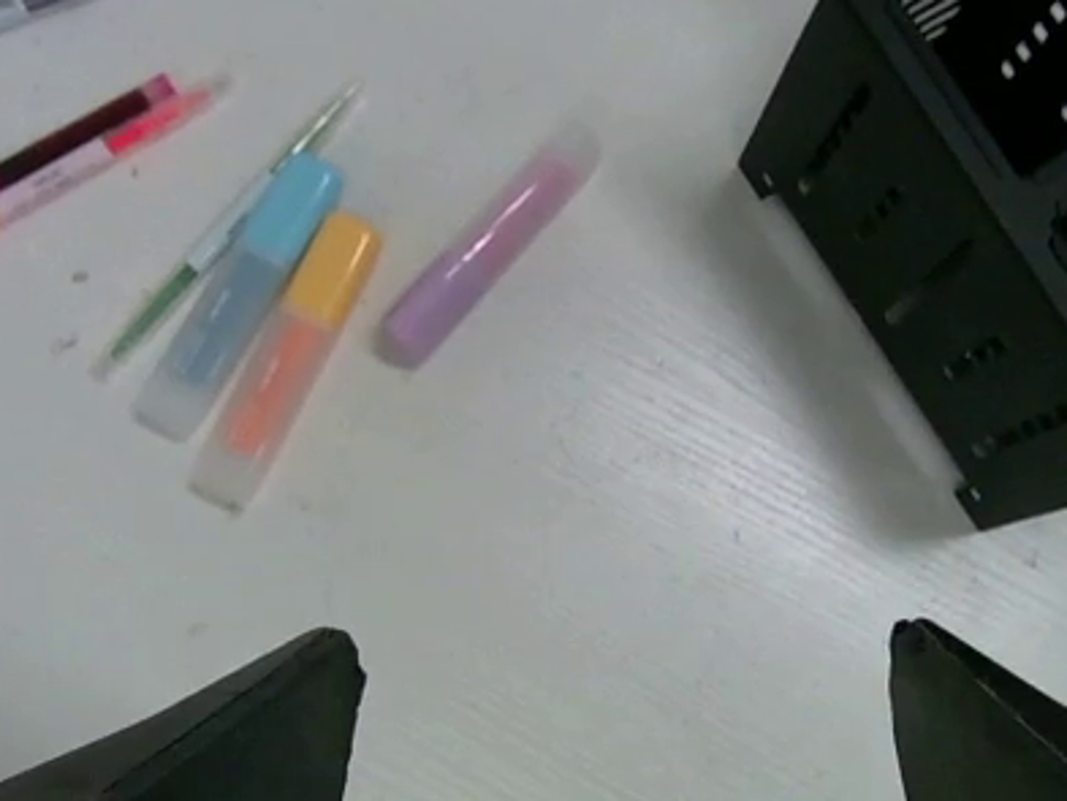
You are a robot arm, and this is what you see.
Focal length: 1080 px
Cutting the print down the middle and keeping only the left piece, would you still have most of the orange-capped highlighter at (x=294, y=343)?
[a] no
[b] yes
[b]
Once the image is turned upside down by a half-turn rotation, is the orange-capped highlighter at (x=294, y=343) on the left or right of the pink highlighter at (x=457, y=281)?
[a] left
[b] right
[b]
If the marker at (x=248, y=283) got shoved away from the pink highlighter at (x=457, y=281), would it move to the right from the camera's view?
[a] no
[b] yes
[a]
